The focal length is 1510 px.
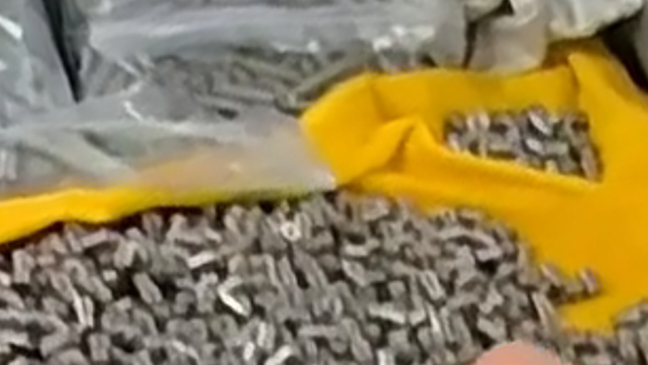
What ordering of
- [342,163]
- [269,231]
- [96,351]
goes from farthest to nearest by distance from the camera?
[342,163] > [269,231] > [96,351]

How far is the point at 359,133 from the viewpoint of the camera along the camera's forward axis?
0.560 m

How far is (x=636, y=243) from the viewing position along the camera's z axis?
1.750ft

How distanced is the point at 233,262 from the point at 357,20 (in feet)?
0.466

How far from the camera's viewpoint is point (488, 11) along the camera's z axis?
1.944 ft

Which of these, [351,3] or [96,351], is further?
[351,3]

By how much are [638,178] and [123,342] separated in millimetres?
202

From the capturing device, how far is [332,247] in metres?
0.508

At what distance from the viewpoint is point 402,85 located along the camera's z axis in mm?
570

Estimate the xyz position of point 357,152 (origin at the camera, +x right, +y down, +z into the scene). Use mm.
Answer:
(12, -11, 557)

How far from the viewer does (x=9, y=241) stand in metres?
0.478

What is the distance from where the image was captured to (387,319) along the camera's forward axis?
1.575ft

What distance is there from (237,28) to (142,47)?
1.42 inches

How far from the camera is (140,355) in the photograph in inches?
17.51

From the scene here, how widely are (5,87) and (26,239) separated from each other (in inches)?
2.85

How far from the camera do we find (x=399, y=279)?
0.502 meters

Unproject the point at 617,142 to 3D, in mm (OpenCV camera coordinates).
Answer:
(110, -15, 575)

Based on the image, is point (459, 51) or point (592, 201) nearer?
point (592, 201)

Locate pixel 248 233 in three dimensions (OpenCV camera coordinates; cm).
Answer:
(-2.5, 1.7, 49.7)

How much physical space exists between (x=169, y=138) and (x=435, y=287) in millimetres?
101

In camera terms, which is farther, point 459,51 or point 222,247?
point 459,51

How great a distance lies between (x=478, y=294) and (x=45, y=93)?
167 mm

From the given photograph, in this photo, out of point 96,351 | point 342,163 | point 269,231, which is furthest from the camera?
point 342,163
